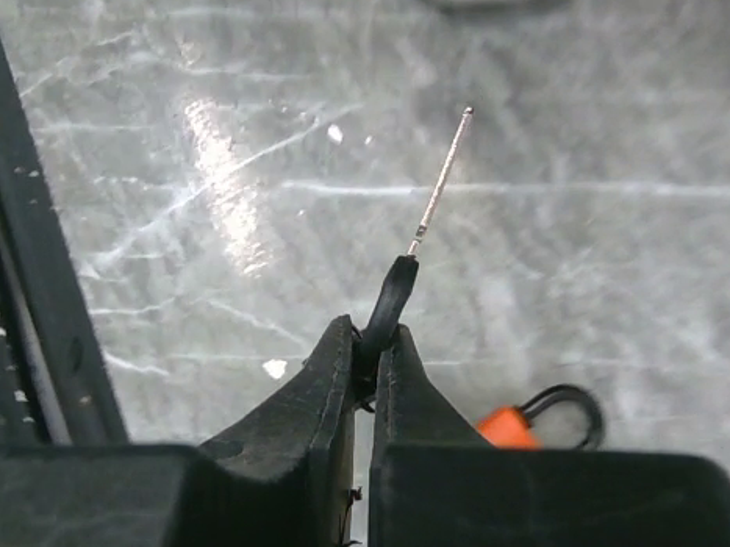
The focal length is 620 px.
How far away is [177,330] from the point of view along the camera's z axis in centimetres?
27.8

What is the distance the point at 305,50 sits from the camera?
0.911 feet

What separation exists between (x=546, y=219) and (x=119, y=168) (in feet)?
0.64

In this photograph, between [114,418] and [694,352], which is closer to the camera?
[694,352]

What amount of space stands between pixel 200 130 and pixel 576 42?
0.565 feet

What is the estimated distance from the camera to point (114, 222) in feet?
0.93

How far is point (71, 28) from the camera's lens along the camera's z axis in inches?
11.51

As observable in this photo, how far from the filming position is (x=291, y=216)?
10.80 inches

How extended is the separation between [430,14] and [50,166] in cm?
18.8

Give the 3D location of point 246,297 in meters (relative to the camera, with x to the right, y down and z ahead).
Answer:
(-0.052, 0.011, 0.275)

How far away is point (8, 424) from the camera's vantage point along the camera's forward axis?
0.28 m

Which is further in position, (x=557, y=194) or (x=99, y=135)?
(x=99, y=135)

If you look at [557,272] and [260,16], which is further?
[260,16]

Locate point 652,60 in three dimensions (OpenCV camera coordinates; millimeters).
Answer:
(125, -93, 259)

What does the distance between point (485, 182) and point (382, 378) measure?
0.580 ft

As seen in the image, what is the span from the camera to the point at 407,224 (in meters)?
0.27

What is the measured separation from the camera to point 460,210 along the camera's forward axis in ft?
0.87

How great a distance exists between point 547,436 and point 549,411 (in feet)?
0.04

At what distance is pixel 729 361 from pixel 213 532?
0.27 meters

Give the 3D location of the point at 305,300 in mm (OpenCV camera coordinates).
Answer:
(-26, 12, 272)

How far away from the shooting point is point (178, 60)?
285 millimetres
